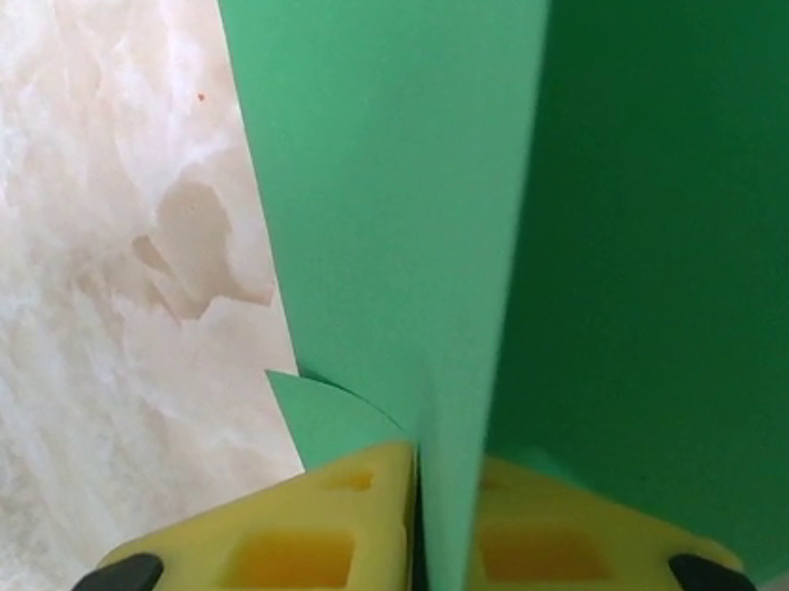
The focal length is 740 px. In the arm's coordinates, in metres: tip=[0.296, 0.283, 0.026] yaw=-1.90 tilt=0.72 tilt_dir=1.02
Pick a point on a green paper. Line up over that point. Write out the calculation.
Green paper: pixel (332, 422)
Going straight down, the gripper lands at: (481, 427)
Offset right in the image ~ -0.034 m
Offset up in the image ~ -0.016 m
Image right, in the arm's axes = (cos(yaw), sin(yaw)) = (cos(-1.90), sin(-1.90)) = (-0.323, -0.946)
Image up, in the arm's axes = (-sin(yaw), cos(yaw)) = (0.946, -0.323)
Move = offset right * image right + offset up * image up = -0.034 * (-0.323, -0.946) + (-0.016) * (0.946, -0.323) = (-0.004, 0.037) m
Target = tip + move = (0.296, 0.283) + (-0.004, 0.037) = (0.292, 0.320) m
Length of the move = sqrt((-0.004)**2 + 0.037**2) = 0.037 m
Lined up to begin with (within 0.02 m)? 0.037 >= 0.02, so no
